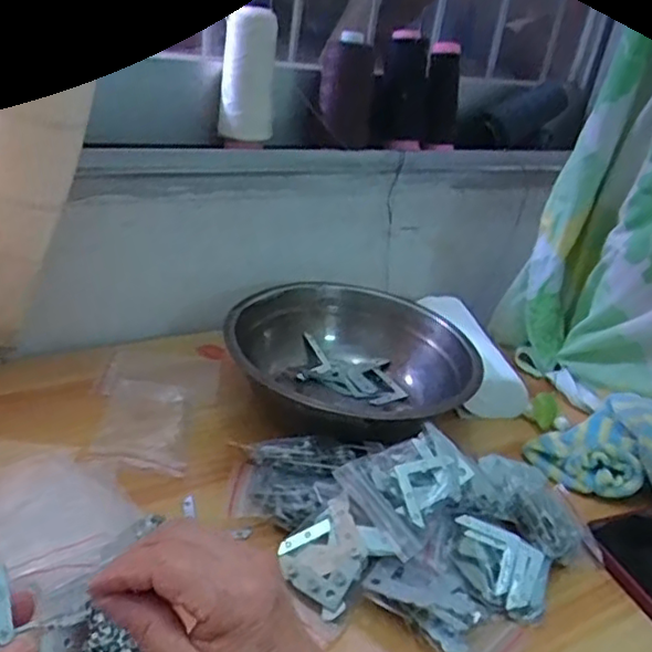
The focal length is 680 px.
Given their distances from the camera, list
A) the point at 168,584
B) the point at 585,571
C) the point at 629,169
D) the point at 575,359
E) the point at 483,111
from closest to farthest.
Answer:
the point at 168,584 → the point at 585,571 → the point at 629,169 → the point at 575,359 → the point at 483,111

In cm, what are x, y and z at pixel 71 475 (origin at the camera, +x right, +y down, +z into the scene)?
(-16.9, 10.0, 45.3)

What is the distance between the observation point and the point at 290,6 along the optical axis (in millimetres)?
896

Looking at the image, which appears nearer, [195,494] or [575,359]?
[195,494]

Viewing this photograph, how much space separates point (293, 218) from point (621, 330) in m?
0.331

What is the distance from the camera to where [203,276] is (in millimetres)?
683

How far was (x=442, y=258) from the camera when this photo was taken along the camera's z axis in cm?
81.3

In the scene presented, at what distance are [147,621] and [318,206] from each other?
0.477 m

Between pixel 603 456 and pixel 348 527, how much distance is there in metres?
0.232

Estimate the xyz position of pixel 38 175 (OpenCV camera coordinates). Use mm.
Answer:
(-209, -110, 496)

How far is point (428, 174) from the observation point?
75.9 cm

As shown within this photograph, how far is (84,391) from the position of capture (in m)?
0.562

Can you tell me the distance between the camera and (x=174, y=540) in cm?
30.0

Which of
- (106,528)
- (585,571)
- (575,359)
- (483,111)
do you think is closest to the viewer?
(106,528)

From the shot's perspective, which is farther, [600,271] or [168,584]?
[600,271]

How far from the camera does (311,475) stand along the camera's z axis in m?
0.481

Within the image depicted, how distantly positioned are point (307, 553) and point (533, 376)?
0.360 m

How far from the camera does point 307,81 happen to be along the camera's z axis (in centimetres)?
69.3

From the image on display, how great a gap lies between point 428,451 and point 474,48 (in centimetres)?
86.8

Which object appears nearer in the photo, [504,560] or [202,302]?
[504,560]

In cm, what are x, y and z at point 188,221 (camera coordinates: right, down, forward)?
(-13.0, -9.9, 64.6)

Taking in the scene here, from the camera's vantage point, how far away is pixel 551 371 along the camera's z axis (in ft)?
2.236

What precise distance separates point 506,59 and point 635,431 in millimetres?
705
